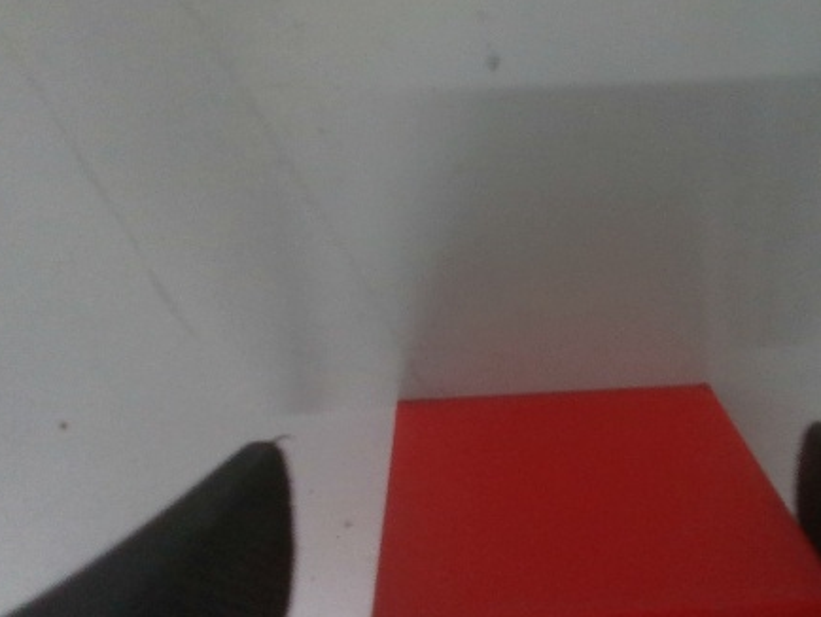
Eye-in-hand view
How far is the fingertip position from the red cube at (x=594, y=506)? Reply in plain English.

The gap between the jaw tips and the red cube at (x=594, y=506) is about 0.9 cm.

